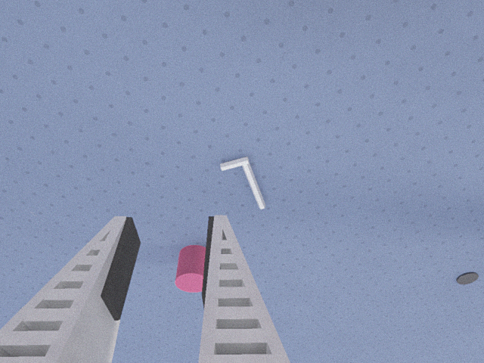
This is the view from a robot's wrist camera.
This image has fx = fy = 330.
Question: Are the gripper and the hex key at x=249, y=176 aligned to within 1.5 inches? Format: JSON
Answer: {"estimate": false}

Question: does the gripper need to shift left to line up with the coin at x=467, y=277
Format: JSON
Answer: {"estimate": false}

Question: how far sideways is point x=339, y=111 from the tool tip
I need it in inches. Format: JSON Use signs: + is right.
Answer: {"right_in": 3.5}

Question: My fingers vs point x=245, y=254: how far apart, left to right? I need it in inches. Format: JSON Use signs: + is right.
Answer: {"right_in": 1.1}

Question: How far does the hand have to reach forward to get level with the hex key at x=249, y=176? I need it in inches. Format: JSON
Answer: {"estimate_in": 4.3}

